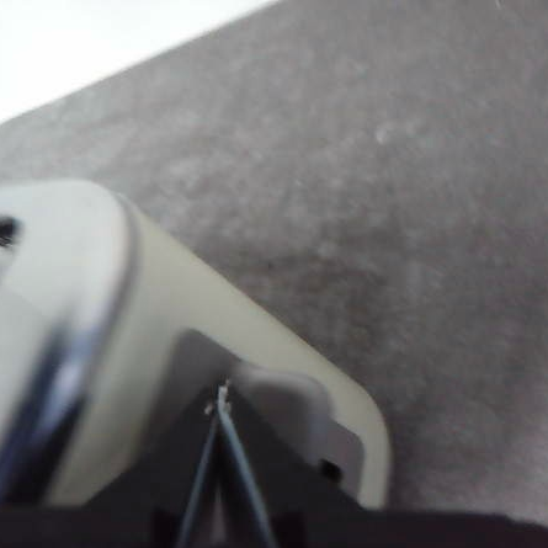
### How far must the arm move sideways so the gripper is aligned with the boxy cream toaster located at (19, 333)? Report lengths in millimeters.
49 left

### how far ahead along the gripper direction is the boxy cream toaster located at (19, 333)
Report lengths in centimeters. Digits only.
1.6

